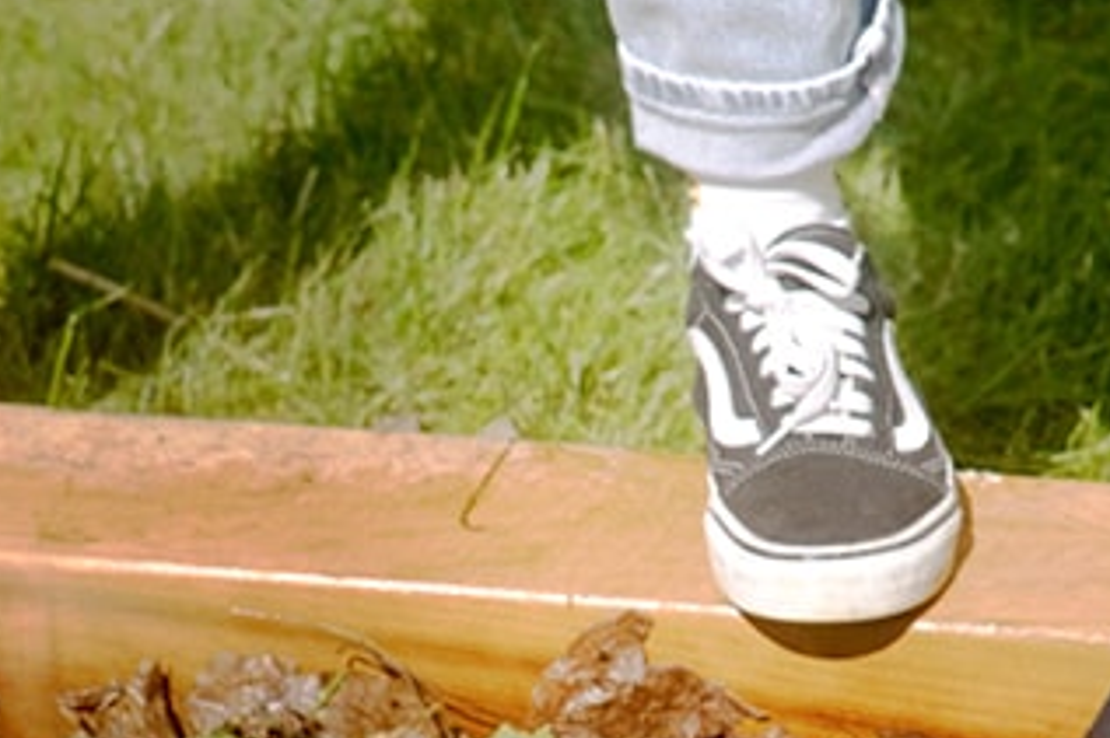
Q1. how far the black canvas sneaker at column 814, row 438 from the rolled jean cuff at column 768, row 110
In centimeters, please. Roughly is fine. Say it as you would aloud.
A1. thirteen centimetres

Q2. More than 13 centimetres wide: is that true of the black canvas sneaker at column 814, row 438? Return a boolean.
A2. false

Q3. What's the depth to the black canvas sneaker at column 814, row 438 (centimeters)? Roughly is fine. Say it as you would aloud.
A3. one hundred forty-eight centimetres

